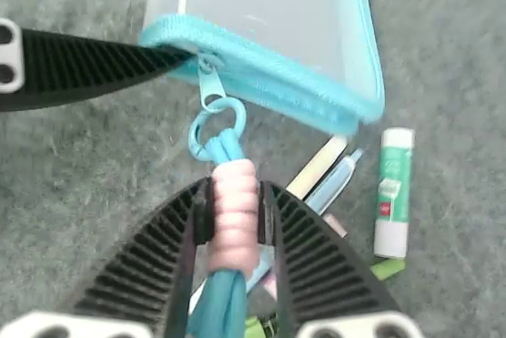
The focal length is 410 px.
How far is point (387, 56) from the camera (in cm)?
29.8
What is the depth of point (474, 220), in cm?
28.5
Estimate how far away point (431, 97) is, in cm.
29.8
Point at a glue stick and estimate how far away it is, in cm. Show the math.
Pixel: (392, 222)
Edge pixels: (389, 257), (398, 127)
Size in pixels = √((398 − 389)² + (257 − 127)²) = 130 px
Real size ≈ 8.3 cm
Distance = focal length × real size ÷ size in pixels = 410 × 8.3 ÷ 130 = 26.2 cm
